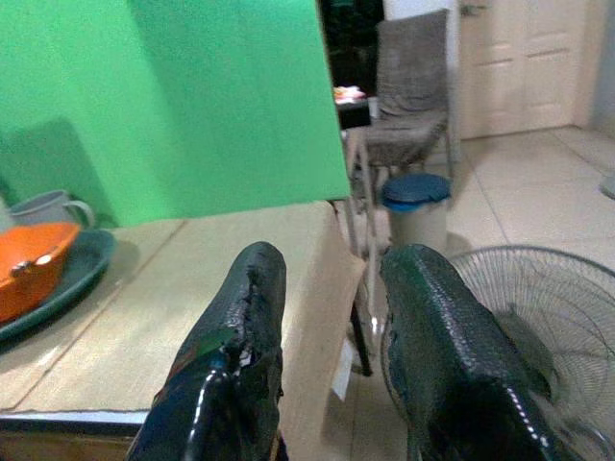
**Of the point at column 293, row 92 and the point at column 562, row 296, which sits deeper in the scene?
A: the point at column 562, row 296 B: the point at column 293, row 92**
A

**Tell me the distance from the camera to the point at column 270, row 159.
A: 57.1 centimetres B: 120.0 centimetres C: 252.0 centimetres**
A

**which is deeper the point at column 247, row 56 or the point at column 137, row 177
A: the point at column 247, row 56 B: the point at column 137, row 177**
B

